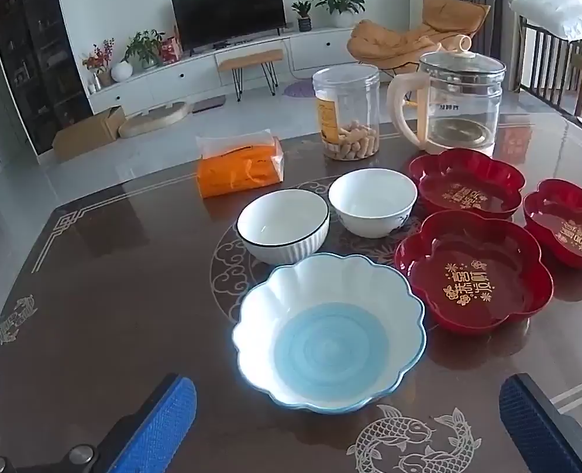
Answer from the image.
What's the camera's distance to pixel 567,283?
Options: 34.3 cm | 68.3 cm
34.3 cm
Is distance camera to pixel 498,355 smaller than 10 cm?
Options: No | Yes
No
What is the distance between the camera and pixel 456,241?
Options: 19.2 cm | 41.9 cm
41.9 cm
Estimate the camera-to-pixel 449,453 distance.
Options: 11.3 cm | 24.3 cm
24.3 cm
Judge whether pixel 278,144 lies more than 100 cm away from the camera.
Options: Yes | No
No
